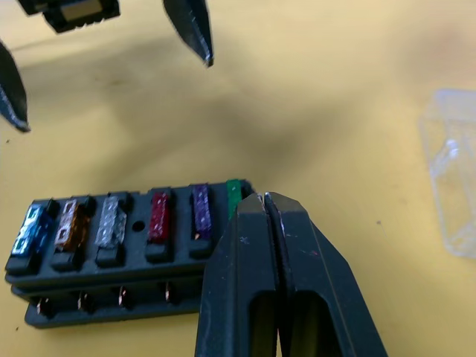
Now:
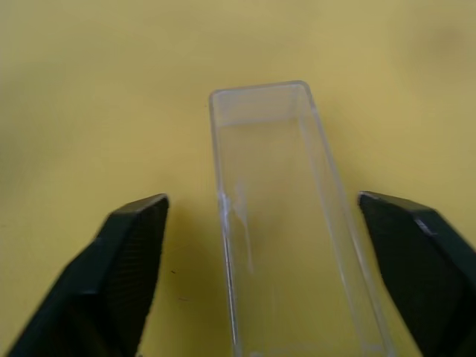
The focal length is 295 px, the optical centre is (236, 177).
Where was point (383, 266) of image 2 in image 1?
on the gripper
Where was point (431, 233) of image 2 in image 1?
on the gripper
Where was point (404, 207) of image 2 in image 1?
on the gripper
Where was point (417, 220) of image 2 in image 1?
on the gripper
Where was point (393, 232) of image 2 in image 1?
on the gripper
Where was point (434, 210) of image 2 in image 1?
on the gripper
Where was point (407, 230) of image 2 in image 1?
on the gripper
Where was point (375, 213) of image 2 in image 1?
on the gripper
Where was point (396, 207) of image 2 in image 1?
on the gripper
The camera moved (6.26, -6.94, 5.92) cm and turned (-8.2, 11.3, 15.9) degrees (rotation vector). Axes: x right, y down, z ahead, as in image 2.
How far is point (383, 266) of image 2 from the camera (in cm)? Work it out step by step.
In image 1: it moves with the camera, so can't triangulate
Estimated depth: about 8.3 cm
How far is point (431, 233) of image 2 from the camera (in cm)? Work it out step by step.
In image 1: it moves with the camera, so can't triangulate
Estimated depth: about 6.5 cm
